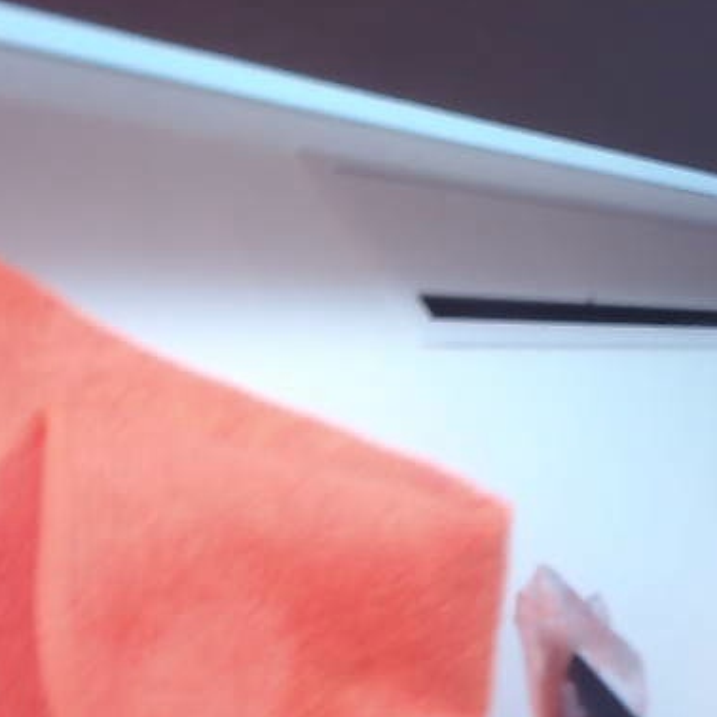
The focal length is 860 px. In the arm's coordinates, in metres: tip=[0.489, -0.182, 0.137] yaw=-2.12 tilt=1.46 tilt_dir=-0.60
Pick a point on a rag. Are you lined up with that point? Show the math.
Rag: pixel (99, 575)
Where the gripper would land, going straight down: below the picture
Offset right in the picture ≈ -0.012 m
Offset up in the picture ≈ 0.060 m
Picture right, in the arm's axes = (cos(yaw), sin(yaw)) = (cos(-2.12), sin(-2.12)) = (-0.522, -0.853)
Picture up, in the arm's axes = (-sin(yaw), cos(yaw)) = (0.853, -0.522)
Move = offset right · picture right + offset up · picture up = -0.012 · (-0.522, -0.853) + 0.060 · (0.853, -0.522) = (0.057, -0.021) m
New position = tip + move = (0.489, -0.182) + (0.057, -0.021) = (0.546, -0.203) m
Distance to move = √(0.057² + (-0.021)²) = 0.061 m
Lined up (within 0.02 m)? 0.061 ≥ 0.02, so no
